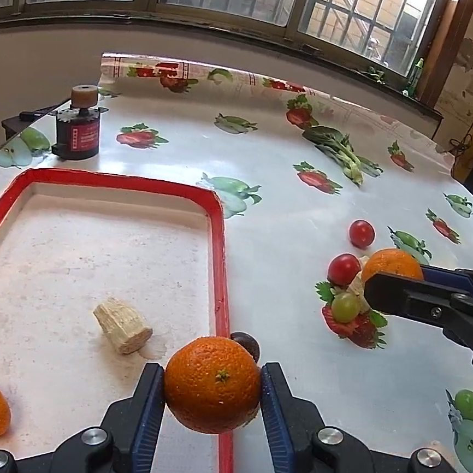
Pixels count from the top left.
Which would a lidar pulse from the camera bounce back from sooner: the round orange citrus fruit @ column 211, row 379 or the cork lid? the round orange citrus fruit
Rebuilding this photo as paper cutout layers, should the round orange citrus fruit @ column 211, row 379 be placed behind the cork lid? no
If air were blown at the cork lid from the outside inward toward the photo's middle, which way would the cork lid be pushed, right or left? right
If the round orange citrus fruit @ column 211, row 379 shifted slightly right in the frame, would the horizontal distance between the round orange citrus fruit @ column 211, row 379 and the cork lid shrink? no
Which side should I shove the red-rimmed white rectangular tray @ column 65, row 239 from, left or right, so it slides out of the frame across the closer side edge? right
